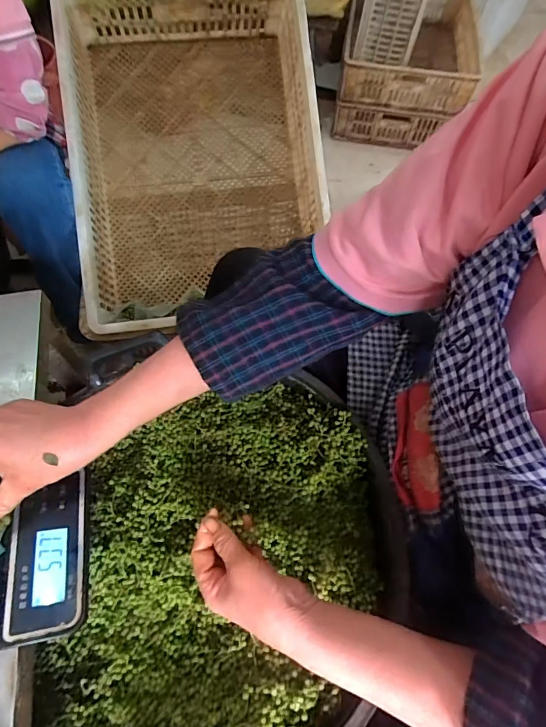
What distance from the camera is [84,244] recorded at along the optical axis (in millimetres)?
689

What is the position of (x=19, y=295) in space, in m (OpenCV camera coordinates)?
(-0.331, -0.088, 0.510)

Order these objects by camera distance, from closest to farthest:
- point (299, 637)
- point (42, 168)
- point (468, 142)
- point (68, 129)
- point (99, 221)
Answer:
1. point (468, 142)
2. point (299, 637)
3. point (42, 168)
4. point (68, 129)
5. point (99, 221)

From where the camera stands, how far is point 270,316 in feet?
1.031

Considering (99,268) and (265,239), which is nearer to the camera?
(99,268)

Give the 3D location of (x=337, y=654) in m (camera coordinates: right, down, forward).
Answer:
(0.045, 0.208, 0.295)

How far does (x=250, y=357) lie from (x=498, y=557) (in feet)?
0.749

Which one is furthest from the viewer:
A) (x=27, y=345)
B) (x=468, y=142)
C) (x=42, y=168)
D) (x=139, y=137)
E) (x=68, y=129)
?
(x=139, y=137)

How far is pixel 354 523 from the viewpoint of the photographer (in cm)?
44.5

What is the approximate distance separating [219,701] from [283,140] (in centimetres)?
98.0

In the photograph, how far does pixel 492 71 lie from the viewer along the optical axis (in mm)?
2121

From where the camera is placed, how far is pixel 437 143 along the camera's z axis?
24.5 cm

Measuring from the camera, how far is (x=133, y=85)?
2.793 ft

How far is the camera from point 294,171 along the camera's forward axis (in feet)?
2.913

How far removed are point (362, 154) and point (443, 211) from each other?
55.46 inches

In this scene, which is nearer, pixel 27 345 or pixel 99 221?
pixel 27 345

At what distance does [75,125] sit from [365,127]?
1.078m

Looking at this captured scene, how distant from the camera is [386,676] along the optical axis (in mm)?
286

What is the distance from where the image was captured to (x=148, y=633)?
42.6 cm

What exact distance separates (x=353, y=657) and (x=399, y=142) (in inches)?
62.77

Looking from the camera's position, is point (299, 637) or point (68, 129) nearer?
point (299, 637)

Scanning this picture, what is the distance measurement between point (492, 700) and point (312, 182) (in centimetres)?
75.7

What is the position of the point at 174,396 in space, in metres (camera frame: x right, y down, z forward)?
(-0.087, 0.029, 0.350)
